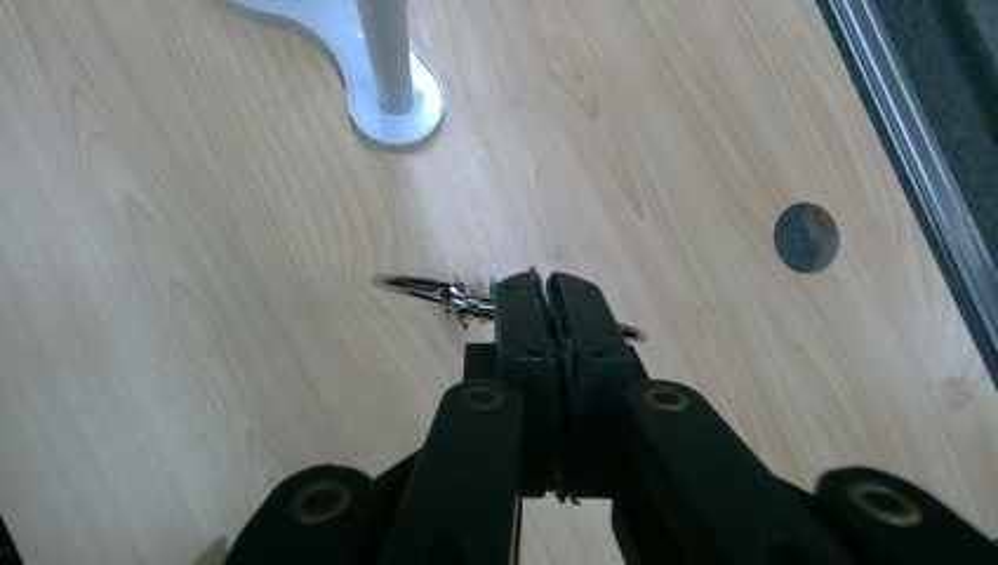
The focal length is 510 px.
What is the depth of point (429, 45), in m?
0.322
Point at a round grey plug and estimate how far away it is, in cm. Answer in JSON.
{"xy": [808, 238], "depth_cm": 35.4}
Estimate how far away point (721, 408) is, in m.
0.338
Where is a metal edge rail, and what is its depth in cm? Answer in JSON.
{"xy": [905, 130], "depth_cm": 105.1}
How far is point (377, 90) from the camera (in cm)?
28.8
